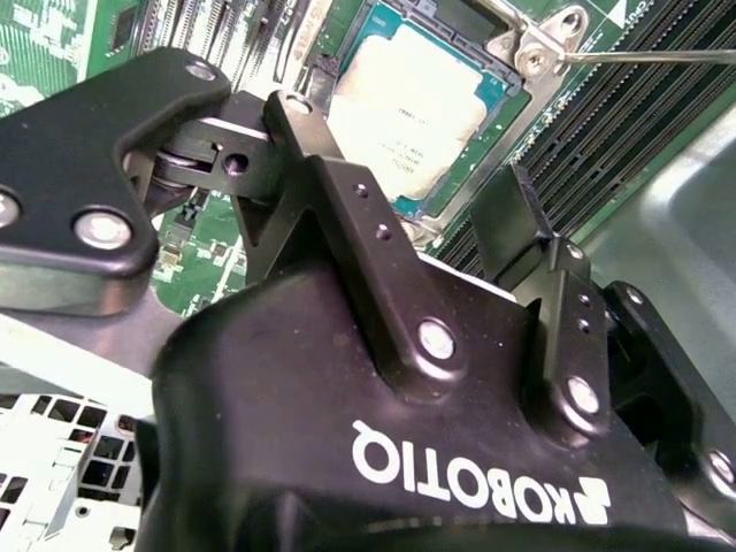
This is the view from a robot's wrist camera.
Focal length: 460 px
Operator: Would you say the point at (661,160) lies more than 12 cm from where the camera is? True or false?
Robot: True
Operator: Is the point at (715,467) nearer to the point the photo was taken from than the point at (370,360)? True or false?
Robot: False
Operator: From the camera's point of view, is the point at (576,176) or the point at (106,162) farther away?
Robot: The point at (576,176) is further.
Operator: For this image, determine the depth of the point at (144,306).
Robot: 7.4 cm.
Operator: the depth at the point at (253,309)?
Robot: Looks like 7.0 cm.
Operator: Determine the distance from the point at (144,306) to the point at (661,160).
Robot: Estimated: 15.9 cm.
